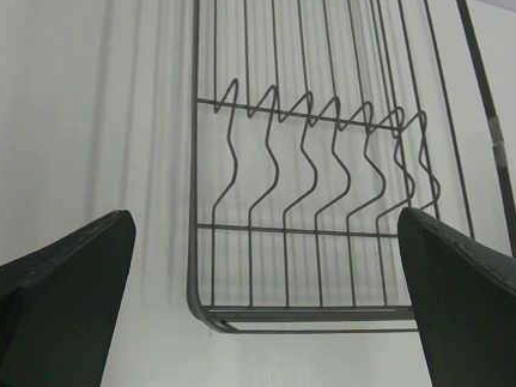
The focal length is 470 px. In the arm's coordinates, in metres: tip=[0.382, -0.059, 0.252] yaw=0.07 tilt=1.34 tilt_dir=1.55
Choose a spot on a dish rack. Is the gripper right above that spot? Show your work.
Dish rack: pixel (333, 59)
Going straight down, the gripper lands at: (151, 314)
Error right in the picture ≈ 0.160 m
Error up in the picture ≈ 0.265 m
Picture right, in the arm's axes = (cos(yaw), sin(yaw)) = (cos(0.07), sin(0.07)) = (0.998, 0.070)
Picture up, in the arm's axes = (-sin(yaw), cos(yaw)) = (-0.070, 0.998)
Move = error right * picture right + error up * picture up = 0.160 * (0.998, 0.070) + 0.265 * (-0.070, 0.998) = (0.141, 0.276) m
Goal = tip + move = (0.382, -0.059) + (0.141, 0.276) = (0.523, 0.217) m
Length of the move = sqrt(0.141^2 + 0.276^2) = 0.310 m
Lined up (within 0.02 m)? 0.310 >= 0.02, so no
